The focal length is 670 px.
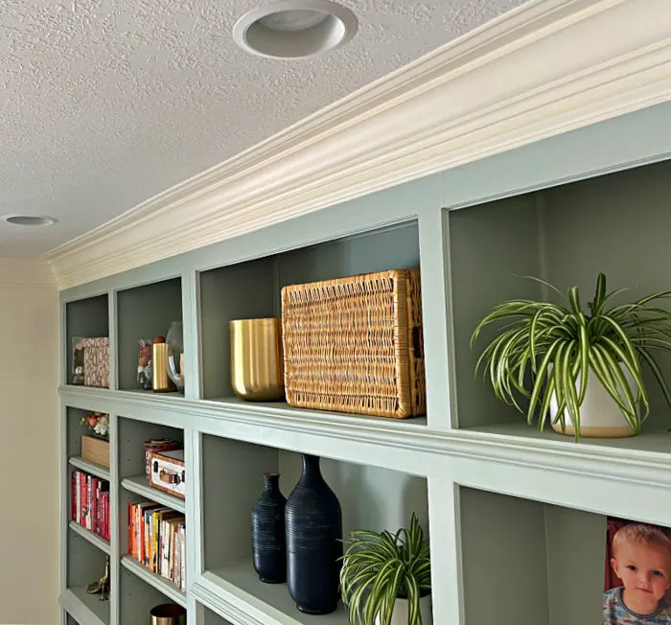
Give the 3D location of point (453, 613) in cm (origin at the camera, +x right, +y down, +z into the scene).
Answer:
(24, 60, 135)

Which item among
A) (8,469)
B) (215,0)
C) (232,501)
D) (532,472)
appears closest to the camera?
(215,0)

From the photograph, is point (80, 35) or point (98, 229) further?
point (98, 229)

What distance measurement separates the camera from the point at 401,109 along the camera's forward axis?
137 cm

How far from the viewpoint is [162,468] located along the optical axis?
8.77 feet

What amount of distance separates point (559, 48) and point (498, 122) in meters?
0.18

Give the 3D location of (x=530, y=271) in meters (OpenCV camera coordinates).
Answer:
(0.43, -0.09, 1.49)

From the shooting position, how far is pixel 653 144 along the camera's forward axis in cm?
101

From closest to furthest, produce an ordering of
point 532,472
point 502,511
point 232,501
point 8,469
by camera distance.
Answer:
point 532,472 < point 502,511 < point 232,501 < point 8,469

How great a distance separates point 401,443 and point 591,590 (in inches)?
20.0

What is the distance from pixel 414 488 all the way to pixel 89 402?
1.98 meters

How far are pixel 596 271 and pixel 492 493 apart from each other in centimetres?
51

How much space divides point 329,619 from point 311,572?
13cm

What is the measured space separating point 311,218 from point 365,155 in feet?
0.96

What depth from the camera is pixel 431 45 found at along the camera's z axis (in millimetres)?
1146

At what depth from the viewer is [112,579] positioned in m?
2.92

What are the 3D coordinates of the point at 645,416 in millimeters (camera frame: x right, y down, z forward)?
(540, 181, 1169)

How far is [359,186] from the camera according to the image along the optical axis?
158 centimetres

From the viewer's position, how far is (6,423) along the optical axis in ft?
11.6

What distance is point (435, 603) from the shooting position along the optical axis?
139 centimetres

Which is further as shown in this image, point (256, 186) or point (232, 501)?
point (232, 501)

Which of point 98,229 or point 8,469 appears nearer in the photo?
point 98,229

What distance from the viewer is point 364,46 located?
115 cm
